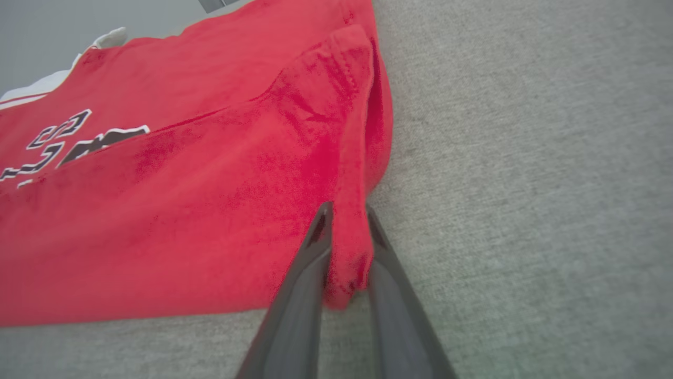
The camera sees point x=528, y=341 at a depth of 0.072 meters.
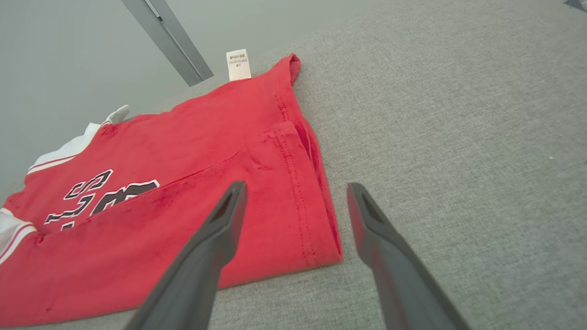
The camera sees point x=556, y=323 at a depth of 0.099 meters.
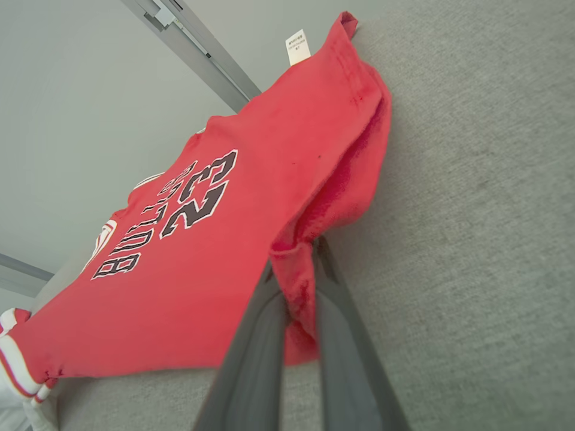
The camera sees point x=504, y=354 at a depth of 0.089 meters.
